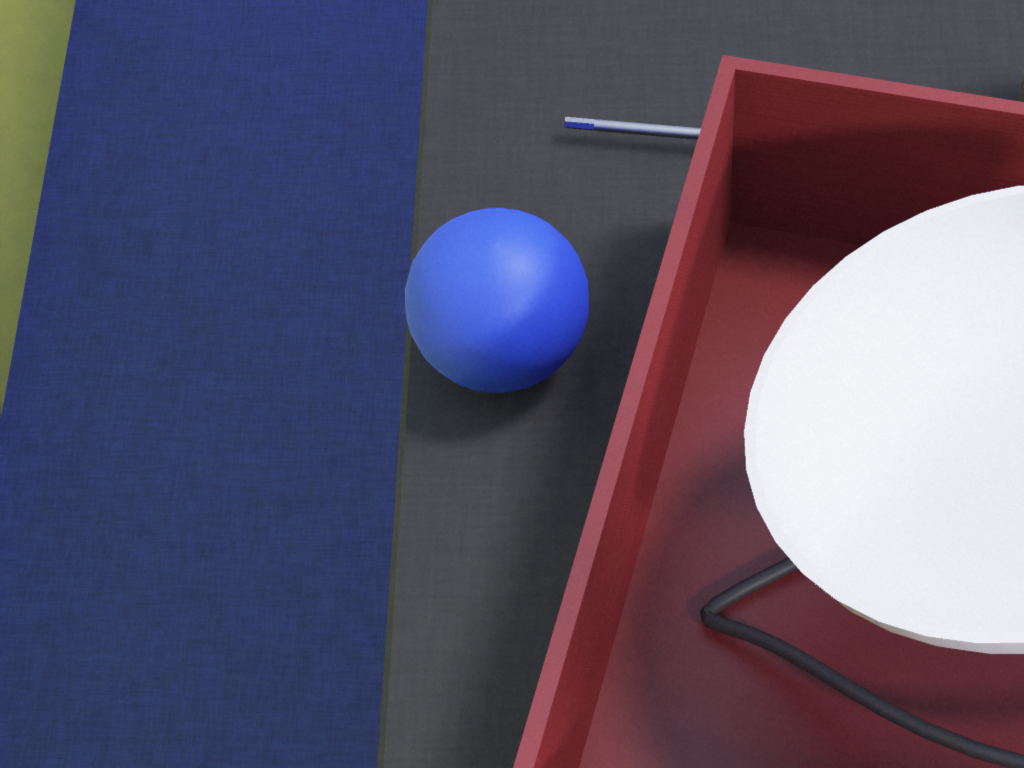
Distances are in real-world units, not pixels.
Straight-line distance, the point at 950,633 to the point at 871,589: 0.045 m.
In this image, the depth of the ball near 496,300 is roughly 0.775 m.
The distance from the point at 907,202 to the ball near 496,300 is 0.141 m.
